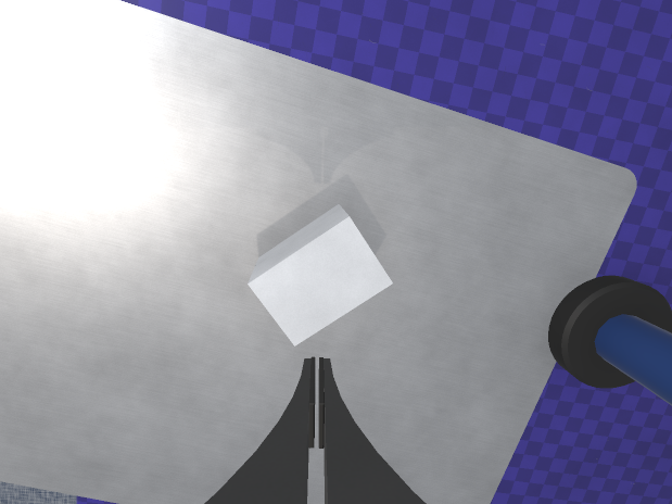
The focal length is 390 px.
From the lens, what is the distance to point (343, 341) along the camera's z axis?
0.314 metres

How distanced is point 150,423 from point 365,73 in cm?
31.7

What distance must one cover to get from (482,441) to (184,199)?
320 mm

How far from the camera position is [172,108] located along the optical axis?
26.3 centimetres

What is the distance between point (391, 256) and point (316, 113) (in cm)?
11.8

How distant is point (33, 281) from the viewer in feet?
0.922

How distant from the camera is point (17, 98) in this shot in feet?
0.831

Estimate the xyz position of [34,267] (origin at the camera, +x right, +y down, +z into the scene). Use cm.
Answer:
(-22.1, 1.2, 27.9)

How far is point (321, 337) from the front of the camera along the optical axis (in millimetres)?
312

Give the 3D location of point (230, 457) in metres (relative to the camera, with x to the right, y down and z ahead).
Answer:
(-0.090, 0.175, 0.330)

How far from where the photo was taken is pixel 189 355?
0.305 m

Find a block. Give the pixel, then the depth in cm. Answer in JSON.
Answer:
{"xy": [317, 275], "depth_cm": 23.3}

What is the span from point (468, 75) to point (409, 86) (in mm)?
41

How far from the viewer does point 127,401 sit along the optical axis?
310 millimetres

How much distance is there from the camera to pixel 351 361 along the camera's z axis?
0.319m
